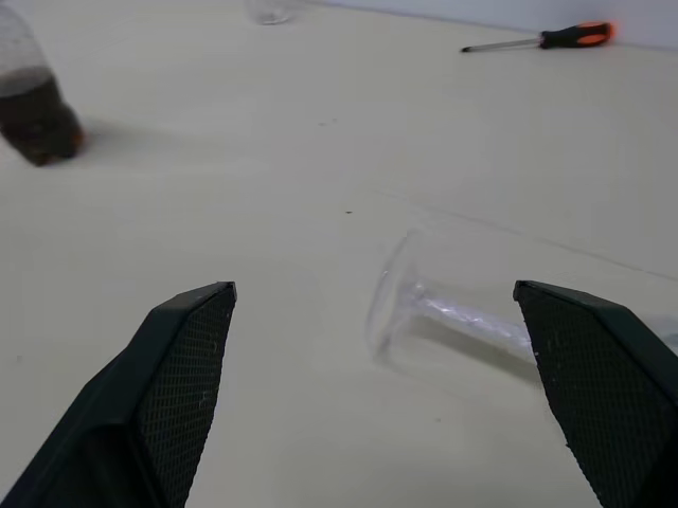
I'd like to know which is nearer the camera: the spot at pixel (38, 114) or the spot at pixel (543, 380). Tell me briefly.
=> The spot at pixel (543, 380) is nearer the lens.
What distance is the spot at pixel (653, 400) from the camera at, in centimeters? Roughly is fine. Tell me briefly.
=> Somewhere near 6cm.
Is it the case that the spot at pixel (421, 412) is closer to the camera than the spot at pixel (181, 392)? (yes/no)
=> no
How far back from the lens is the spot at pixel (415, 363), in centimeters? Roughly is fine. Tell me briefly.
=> 22cm.
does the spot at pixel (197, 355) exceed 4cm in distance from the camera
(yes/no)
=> yes
